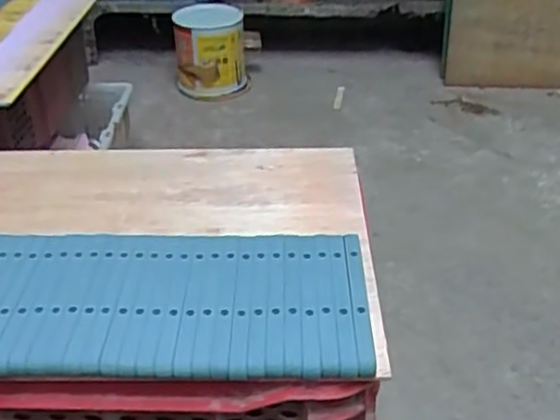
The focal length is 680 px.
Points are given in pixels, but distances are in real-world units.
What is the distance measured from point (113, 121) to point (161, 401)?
2.762ft

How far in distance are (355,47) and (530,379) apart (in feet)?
4.091

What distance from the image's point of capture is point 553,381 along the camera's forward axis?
971mm

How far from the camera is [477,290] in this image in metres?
1.122

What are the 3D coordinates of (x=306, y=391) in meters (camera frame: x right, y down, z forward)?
(0.023, 0.156, 0.578)

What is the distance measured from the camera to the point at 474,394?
3.116 ft

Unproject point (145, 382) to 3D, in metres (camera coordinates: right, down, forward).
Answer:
(-0.115, 0.148, 0.579)

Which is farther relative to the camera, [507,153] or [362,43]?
[362,43]

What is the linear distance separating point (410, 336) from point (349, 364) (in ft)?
1.620

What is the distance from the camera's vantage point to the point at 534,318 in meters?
1.079

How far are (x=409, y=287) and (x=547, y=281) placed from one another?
9.35 inches

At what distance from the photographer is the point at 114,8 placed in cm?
178.9

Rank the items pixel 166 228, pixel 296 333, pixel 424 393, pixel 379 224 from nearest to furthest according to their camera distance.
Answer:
pixel 296 333, pixel 166 228, pixel 424 393, pixel 379 224

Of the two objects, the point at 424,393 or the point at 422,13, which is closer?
the point at 424,393

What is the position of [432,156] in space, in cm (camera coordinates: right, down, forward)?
(34.3, -11.9, 152.8)

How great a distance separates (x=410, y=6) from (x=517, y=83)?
1.231 ft

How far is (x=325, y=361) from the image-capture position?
0.563 m

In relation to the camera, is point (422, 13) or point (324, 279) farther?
point (422, 13)

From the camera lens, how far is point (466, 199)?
138.3cm

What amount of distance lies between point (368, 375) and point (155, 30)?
1.486 meters

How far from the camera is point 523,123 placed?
163.8 centimetres

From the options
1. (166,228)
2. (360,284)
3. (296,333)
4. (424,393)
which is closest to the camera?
(296,333)

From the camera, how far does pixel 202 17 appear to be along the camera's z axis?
5.520ft
